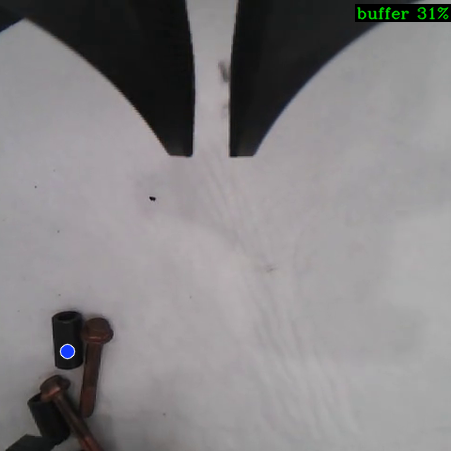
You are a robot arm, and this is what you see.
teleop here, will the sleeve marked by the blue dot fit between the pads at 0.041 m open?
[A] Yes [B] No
A
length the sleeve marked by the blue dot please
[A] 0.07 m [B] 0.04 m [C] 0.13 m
B
